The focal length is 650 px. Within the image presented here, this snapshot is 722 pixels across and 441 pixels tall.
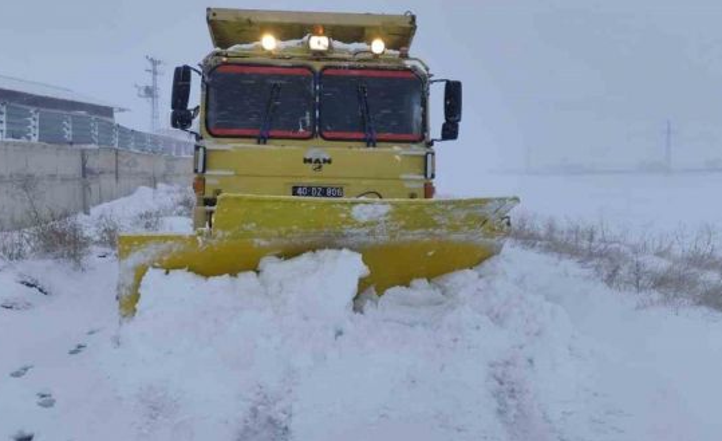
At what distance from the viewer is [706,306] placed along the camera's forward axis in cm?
663

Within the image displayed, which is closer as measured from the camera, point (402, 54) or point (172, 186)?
point (402, 54)

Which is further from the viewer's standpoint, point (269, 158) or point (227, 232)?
point (269, 158)

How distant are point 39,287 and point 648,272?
7.00 metres

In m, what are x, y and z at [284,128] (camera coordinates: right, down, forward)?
(-0.75, -0.90, 6.36)

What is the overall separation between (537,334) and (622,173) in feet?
243

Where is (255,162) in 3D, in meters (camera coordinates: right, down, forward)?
(-1.00, -0.54, 6.16)

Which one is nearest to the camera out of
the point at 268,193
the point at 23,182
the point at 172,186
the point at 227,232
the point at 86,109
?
the point at 227,232

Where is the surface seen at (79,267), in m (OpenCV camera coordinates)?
(-3.16, 0.53, 7.30)

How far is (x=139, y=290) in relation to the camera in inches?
187

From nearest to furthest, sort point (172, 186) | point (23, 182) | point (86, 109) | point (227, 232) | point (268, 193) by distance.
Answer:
point (227, 232)
point (268, 193)
point (23, 182)
point (172, 186)
point (86, 109)

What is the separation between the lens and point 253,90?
20.9 ft

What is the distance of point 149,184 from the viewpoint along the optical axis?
22604 millimetres

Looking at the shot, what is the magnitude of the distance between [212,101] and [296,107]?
82 cm

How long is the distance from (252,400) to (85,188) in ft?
42.8

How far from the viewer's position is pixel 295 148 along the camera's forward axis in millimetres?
6212

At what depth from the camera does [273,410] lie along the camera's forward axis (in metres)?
3.69

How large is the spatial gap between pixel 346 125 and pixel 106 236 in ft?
15.8

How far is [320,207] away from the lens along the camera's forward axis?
4.76 metres

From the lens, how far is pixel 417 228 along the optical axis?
17.1ft

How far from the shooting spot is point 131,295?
4.86 meters

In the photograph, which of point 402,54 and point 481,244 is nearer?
point 481,244

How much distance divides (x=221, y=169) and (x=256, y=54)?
1218 mm
